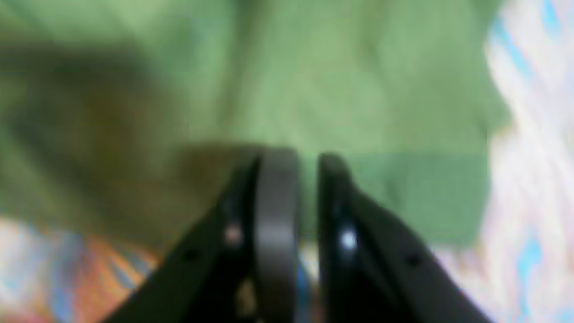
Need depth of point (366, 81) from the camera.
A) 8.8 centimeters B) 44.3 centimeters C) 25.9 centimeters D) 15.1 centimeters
D
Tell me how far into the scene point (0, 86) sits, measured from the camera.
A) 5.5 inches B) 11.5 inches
A
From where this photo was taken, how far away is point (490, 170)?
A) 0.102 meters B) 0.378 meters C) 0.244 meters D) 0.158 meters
D
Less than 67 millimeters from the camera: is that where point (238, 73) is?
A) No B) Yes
A
